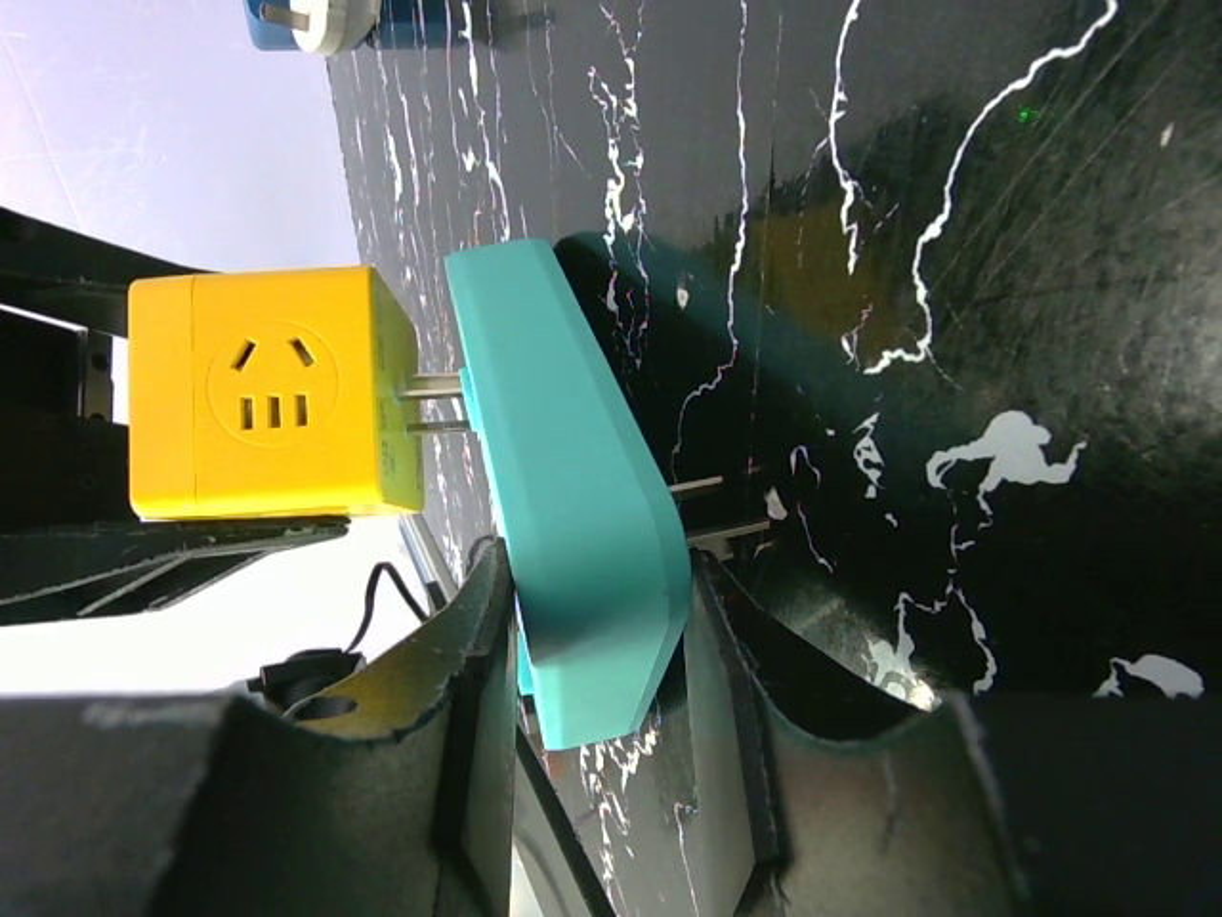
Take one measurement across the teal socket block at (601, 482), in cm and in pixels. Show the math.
True span ≈ 3.0 cm
Edge pixels: (493, 503), (660, 472)
Apparent span = √((660 - 493)² + (503 - 472)²) = 170 px
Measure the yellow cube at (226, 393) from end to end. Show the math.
True span ≈ 6.1 cm
Edge pixels: (130, 396), (399, 390)
Apparent span = √((399 - 130)² + (396 - 390)²) = 269 px
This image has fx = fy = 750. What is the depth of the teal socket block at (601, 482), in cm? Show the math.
Distance = focal length · true span / apparent span = 750 · 3.0 / 170 = 13.2 cm
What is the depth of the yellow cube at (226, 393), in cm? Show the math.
Distance = focal length · true span / apparent span = 750 · 6.1 / 269 = 17.0 cm
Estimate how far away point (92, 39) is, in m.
0.567
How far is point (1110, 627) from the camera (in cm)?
8.5
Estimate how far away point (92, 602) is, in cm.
21.2
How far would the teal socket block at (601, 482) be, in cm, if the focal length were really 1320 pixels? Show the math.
Distance = focal length · true span / apparent span = 1320 · 3.0 / 170 = 23.3 cm
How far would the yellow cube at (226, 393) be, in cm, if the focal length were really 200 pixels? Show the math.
Distance = focal length · true span / apparent span = 200 · 6.1 / 269 = 4.5 cm
